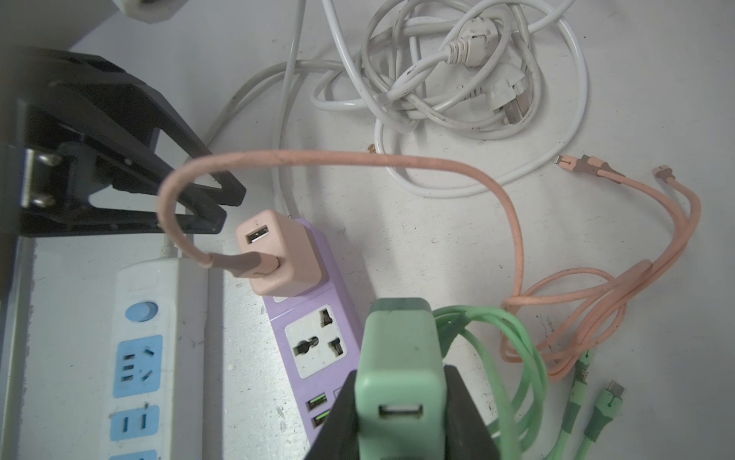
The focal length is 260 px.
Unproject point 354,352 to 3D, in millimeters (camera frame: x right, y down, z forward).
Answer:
(-25, 65, 163)

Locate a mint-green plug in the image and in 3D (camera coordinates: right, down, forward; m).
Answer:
[399,370], at (0.002, 0.034, 0.072)

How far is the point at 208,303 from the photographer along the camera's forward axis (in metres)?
0.211

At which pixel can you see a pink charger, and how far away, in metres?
(278, 255), 0.135 metres

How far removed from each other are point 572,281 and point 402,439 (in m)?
0.179

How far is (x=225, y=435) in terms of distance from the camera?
0.186 m

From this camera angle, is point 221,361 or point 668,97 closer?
point 221,361

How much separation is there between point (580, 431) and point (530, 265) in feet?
0.349

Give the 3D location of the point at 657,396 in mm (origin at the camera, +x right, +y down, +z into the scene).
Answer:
(177, 97, 171)

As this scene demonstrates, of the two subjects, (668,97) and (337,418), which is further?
(668,97)

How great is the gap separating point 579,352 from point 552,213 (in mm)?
97

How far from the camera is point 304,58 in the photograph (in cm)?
26.8

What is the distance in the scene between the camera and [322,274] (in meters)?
0.175

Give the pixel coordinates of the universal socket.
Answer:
(316, 342)

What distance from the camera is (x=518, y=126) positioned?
22.1 cm

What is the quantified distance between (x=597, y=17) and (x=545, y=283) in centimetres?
26.1

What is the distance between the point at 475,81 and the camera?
0.200 m

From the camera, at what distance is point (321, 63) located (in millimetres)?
252

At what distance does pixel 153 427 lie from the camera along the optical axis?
0.165 meters

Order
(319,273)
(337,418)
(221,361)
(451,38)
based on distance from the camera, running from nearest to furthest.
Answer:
(337,418) < (319,273) < (221,361) < (451,38)
